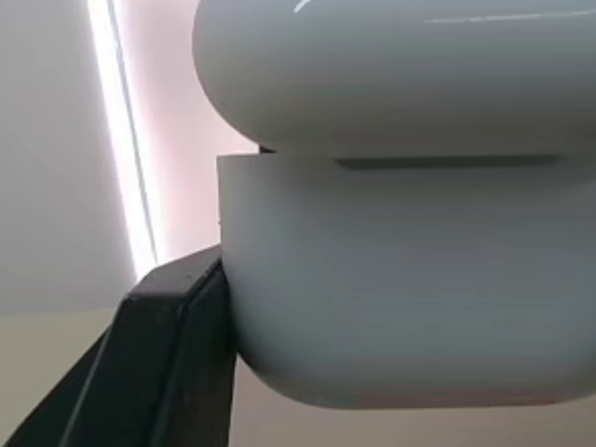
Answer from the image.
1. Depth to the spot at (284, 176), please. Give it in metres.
0.086 m
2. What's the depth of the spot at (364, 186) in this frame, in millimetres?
85 mm
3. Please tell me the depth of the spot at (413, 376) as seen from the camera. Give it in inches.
3.5 in
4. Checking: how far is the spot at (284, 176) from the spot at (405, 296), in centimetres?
1.8 cm
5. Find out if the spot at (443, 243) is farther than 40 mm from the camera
yes
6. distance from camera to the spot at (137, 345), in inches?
2.9 in
